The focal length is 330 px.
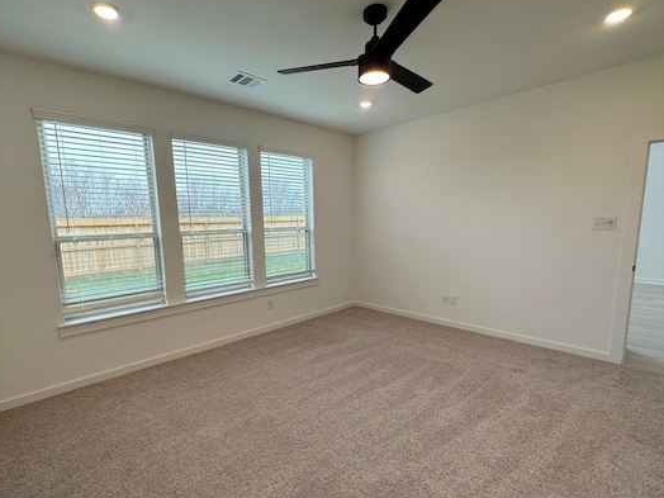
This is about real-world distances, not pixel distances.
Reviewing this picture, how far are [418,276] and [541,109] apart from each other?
7.53 feet

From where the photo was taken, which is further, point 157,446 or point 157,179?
point 157,179

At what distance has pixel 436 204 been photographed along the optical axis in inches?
175

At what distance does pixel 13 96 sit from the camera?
2344 mm

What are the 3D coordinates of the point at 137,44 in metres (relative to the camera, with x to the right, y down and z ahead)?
(-1.41, -1.46, 2.34)

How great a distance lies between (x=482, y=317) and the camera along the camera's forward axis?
4.12m

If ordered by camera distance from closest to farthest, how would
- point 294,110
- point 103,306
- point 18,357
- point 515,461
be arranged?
point 515,461
point 18,357
point 103,306
point 294,110

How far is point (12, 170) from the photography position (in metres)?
2.34

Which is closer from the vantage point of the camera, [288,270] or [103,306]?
[103,306]

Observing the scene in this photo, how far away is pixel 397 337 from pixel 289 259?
1748 millimetres

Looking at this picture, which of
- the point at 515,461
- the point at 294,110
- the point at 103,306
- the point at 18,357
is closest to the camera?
the point at 515,461

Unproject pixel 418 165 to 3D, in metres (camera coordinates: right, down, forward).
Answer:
(1.13, -1.10, 4.55)

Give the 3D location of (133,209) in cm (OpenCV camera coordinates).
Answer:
(-189, -36, 299)

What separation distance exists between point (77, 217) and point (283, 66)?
2158mm

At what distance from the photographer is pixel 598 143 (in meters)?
3.30

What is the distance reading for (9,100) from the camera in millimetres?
2328

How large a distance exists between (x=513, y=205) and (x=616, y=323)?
147cm

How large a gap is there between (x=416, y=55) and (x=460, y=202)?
2.00 meters

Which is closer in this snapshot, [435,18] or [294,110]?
[435,18]

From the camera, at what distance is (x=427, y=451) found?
1.99 m

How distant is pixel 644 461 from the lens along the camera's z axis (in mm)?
1956

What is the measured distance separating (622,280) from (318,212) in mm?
3380

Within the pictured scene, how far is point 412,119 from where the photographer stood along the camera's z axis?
450 cm
